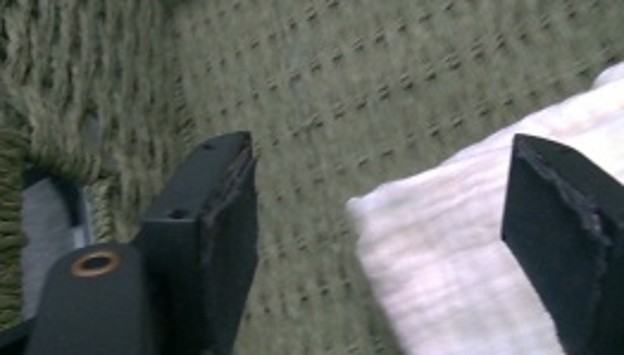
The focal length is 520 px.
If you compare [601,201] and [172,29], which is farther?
[172,29]

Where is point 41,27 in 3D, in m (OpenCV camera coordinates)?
(-0.086, -0.048, 0.172)

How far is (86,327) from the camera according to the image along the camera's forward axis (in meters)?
0.063

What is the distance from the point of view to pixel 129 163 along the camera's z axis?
0.633ft

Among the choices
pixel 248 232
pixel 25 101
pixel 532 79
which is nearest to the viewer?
pixel 248 232

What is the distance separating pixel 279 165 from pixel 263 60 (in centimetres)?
5.5

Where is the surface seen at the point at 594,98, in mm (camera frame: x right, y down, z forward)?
(90, -25, 159)

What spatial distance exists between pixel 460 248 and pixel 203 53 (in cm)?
16.9

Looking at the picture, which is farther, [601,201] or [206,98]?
[206,98]

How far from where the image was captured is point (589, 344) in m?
0.071

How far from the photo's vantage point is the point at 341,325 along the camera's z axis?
196 mm

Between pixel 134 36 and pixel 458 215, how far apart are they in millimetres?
161

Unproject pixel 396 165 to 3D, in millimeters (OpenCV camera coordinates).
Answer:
(34, -5, 207)

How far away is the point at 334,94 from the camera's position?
0.748ft

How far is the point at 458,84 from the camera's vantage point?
208mm

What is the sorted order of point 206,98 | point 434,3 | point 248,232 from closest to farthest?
point 248,232, point 434,3, point 206,98

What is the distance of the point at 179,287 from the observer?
0.247 ft

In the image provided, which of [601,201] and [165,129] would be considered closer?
[601,201]

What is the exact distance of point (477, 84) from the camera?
20.5 cm

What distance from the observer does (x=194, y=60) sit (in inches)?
10.44

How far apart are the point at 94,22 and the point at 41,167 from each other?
0.258ft

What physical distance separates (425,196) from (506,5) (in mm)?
104

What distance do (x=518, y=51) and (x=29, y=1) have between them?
175mm
